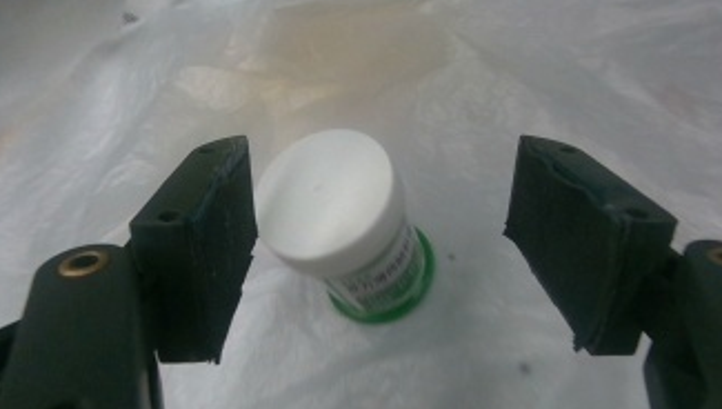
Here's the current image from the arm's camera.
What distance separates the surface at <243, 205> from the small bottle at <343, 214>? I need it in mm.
Close to 27 millimeters.

